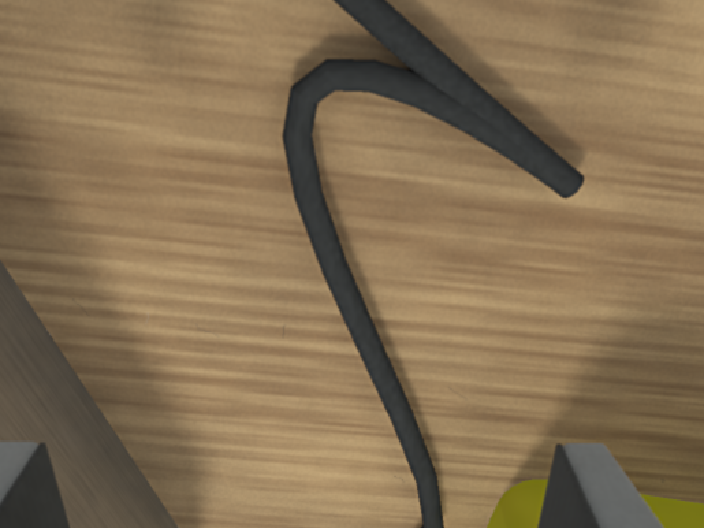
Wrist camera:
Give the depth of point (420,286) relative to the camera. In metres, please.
0.153 m
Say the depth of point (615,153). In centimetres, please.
13.9 cm
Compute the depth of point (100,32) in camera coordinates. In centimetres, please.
12.7 cm
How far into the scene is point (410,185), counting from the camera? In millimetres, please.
142 mm
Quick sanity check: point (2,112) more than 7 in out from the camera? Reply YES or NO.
NO
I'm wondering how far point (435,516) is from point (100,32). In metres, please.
0.156 m
